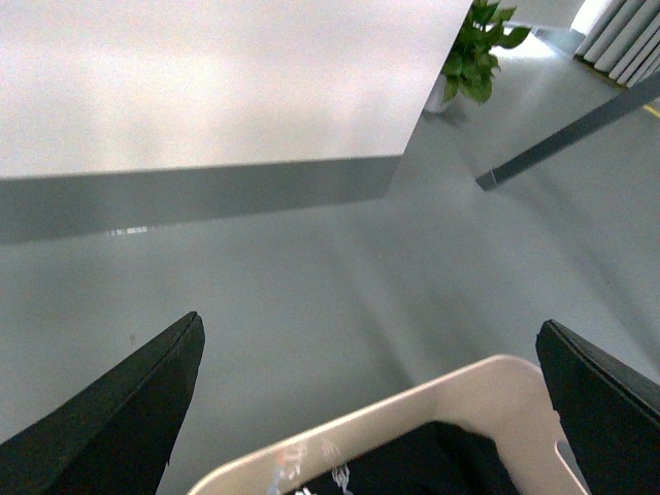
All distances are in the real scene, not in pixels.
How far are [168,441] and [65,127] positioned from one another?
1.727ft

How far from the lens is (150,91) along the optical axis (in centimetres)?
49.6

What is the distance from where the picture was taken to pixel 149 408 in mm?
77

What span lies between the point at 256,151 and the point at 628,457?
0.616 m

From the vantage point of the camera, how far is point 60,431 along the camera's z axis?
0.063 metres

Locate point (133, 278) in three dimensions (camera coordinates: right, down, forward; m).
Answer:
(-0.280, 0.036, 0.584)

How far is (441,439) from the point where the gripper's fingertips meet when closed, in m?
0.396

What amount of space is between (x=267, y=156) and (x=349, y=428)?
0.466 metres

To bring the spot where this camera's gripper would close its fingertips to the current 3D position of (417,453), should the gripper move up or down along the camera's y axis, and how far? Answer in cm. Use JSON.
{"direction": "down", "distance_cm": 18.7}

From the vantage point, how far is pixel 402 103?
0.701 metres

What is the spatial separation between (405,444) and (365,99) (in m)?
0.499

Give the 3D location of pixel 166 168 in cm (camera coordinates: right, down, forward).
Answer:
(-23.5, -12.2, 58.9)

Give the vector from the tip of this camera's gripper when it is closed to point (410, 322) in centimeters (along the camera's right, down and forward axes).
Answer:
(12.1, 9.2, 56.7)

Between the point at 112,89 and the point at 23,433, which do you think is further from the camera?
the point at 112,89

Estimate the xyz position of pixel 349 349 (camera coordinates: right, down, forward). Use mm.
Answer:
(28, 141, 609)

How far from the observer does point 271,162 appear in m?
0.666

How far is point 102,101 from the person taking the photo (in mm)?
483

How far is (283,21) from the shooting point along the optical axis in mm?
498

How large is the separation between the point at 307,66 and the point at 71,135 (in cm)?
31.3

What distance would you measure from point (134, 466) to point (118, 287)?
557mm

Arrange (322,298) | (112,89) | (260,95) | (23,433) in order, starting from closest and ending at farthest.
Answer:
(23,433) → (112,89) → (260,95) → (322,298)

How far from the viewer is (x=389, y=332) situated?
0.645m

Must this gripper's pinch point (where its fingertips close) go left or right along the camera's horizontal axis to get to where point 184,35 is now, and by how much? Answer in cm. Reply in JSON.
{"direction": "left", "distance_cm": 17.6}

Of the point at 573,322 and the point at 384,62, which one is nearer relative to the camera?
the point at 384,62

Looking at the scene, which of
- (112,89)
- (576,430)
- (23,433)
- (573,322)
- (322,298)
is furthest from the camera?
(573,322)

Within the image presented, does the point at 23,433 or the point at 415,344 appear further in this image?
the point at 415,344

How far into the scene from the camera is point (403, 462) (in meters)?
0.412
